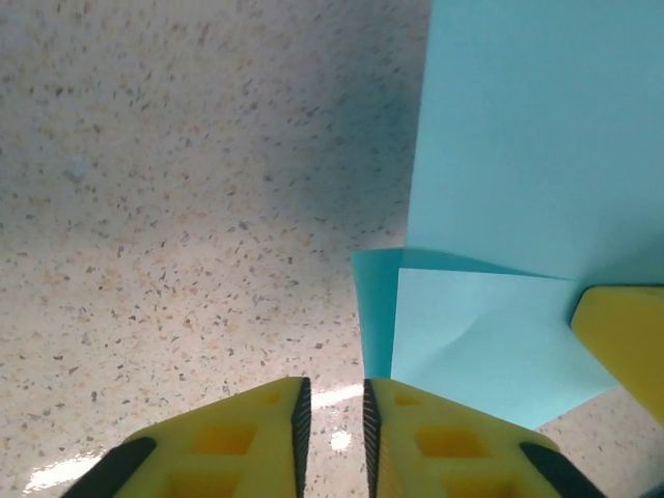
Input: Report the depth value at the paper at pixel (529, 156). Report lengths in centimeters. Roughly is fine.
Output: 12
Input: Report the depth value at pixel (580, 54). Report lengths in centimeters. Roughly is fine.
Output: 12
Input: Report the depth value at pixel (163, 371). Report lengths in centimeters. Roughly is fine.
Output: 18
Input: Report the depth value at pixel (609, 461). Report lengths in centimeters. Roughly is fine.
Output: 33
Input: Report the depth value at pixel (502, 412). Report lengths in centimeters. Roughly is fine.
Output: 13
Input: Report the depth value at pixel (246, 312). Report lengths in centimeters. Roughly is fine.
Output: 20
